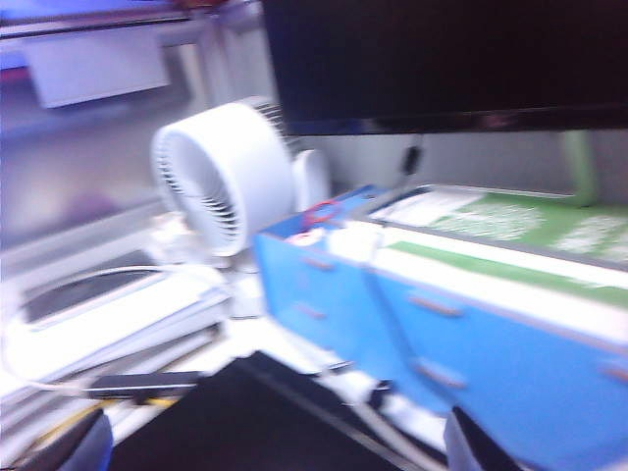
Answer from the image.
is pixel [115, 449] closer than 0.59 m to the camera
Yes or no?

yes

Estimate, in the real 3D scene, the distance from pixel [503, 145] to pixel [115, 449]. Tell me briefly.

Roughly 0.416 m in a straight line.

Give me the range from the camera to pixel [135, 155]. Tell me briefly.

It's about 0.669 m away.

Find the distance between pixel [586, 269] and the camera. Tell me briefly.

Around 0.273 m.

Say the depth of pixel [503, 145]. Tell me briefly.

Around 0.407 m.

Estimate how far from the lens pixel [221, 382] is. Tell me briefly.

Depth: 0.405 m.

